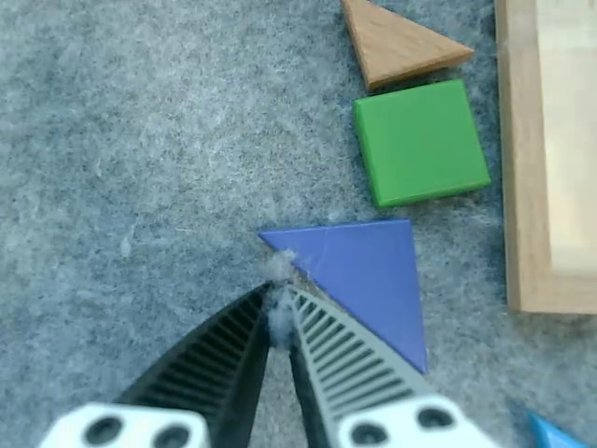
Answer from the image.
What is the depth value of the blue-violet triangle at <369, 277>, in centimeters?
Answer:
about 12.6 cm
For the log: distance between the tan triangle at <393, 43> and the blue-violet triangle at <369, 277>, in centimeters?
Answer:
about 7.5 cm
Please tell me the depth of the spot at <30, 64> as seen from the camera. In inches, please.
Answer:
about 6.1 in
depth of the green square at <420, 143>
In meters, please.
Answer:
about 0.130 m
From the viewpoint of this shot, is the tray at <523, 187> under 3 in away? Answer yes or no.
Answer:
no
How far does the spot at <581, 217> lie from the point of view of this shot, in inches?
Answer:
about 5.1 in
